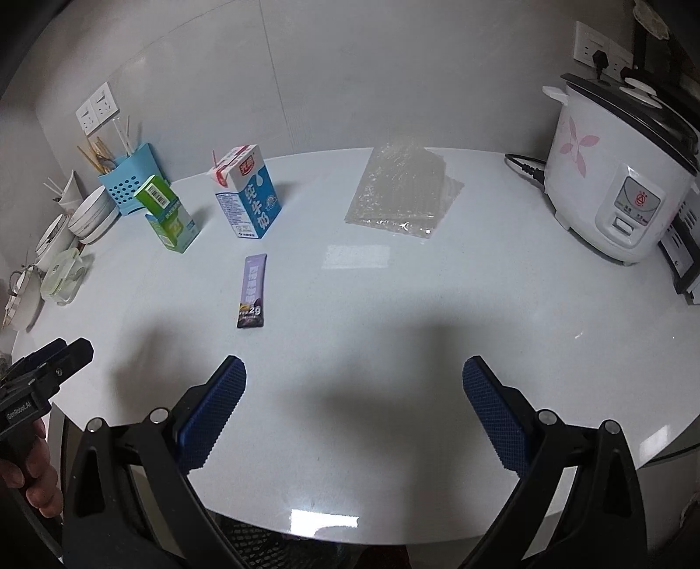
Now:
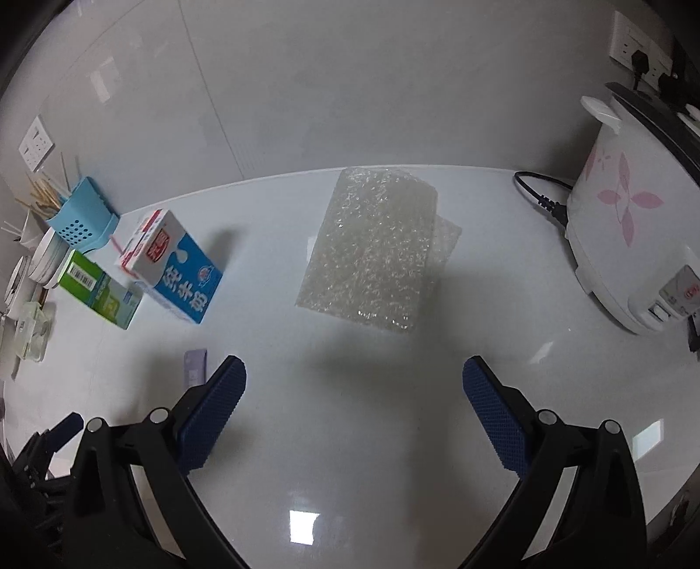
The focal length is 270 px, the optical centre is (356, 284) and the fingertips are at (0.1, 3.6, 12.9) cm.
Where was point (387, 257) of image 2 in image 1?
[410, 196]
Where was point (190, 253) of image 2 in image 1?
[264, 181]
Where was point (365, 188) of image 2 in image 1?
[392, 157]
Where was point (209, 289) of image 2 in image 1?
[272, 215]
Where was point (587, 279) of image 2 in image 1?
[564, 216]
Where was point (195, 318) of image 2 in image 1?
[258, 233]
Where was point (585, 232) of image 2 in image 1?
[555, 179]
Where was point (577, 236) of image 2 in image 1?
[551, 185]
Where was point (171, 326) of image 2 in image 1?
[231, 245]
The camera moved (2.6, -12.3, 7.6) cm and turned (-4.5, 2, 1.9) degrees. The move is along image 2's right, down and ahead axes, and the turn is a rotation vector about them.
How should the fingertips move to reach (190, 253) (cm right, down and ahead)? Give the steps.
Same point in image 1: (264, 181)
Lens distortion: too large to triangulate
Estimated depth ≈ 22.3 cm
Right of the camera ≈ -15.9 cm
Down from the camera ≈ -3.0 cm
Offset = (right, down, depth) − fingertips = (-15.9, -3.0, 22.3) − (0.1, 3.6, 12.9) = (-16.0, -6.6, 9.4) cm
Is that point where the fingertips would close? no
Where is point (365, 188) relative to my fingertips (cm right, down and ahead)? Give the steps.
Same point in image 1: (392, 157)
Lens distortion: too large to triangulate
Estimated depth ≈ 32.3 cm
Right of the camera ≈ 1.1 cm
Down from the camera ≈ -12.1 cm
Offset = (right, down, depth) − fingertips = (1.1, -12.1, 32.3) − (0.1, 3.6, 12.9) = (1.0, -15.7, 19.4) cm
Is that point where the fingertips would close? no
